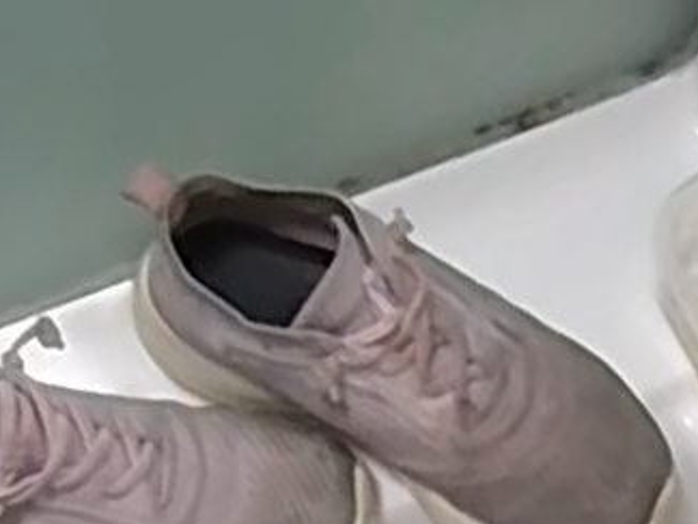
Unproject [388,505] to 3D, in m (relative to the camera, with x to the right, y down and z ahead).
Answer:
(0.016, 0.098, 0.551)

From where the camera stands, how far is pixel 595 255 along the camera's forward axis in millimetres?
653

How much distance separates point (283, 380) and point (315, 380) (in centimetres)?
2.0

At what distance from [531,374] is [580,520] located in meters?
0.059

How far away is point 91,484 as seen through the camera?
482 mm

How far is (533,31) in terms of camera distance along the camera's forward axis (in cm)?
61.4

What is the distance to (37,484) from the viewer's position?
18.53 inches

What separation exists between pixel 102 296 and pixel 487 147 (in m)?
0.188

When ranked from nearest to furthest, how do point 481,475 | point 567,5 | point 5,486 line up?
point 5,486
point 481,475
point 567,5

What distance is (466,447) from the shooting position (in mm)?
509

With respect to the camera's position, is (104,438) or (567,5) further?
(567,5)

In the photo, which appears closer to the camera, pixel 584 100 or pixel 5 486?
pixel 5 486

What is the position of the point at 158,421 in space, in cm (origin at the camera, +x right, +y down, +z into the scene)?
(-7.0, 5.9, 50.6)

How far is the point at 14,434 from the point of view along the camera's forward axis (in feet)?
1.502

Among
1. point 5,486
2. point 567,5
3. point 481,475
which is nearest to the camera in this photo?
point 5,486

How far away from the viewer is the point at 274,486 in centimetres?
51.5

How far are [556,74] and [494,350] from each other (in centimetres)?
16.6

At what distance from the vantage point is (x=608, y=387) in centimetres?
53.1

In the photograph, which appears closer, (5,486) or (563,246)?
(5,486)

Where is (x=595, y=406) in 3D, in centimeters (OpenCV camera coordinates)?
(9.5, 5.5, 52.7)

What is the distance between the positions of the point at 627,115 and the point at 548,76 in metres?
0.047

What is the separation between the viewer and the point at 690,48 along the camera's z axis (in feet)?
2.145

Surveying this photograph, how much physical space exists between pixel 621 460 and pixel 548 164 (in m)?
0.175
